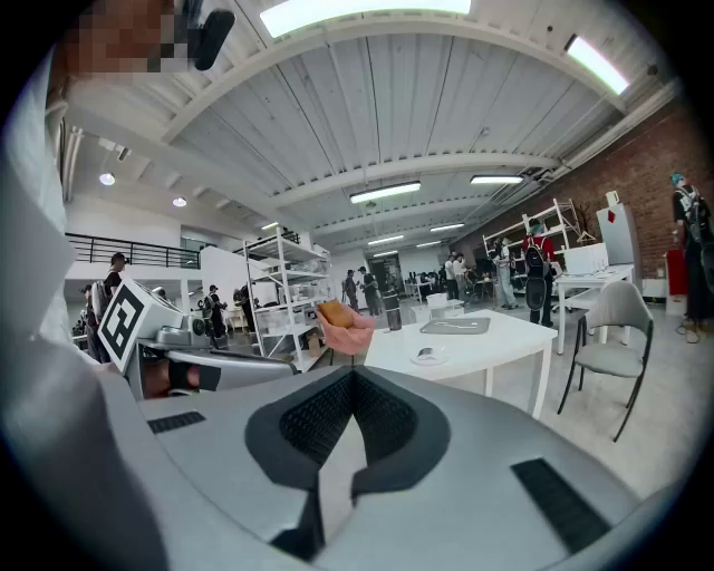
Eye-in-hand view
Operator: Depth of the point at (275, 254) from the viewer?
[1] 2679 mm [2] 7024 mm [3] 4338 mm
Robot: 1
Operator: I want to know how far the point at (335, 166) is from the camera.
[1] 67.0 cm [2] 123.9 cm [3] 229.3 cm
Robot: 3
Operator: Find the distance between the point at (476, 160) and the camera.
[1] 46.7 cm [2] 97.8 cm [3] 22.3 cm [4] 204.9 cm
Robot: 4
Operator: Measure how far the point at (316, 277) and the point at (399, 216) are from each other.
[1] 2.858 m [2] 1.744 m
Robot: 1
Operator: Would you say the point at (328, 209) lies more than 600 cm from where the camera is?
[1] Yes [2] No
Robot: 2
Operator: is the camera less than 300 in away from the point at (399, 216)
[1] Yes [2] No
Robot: 1
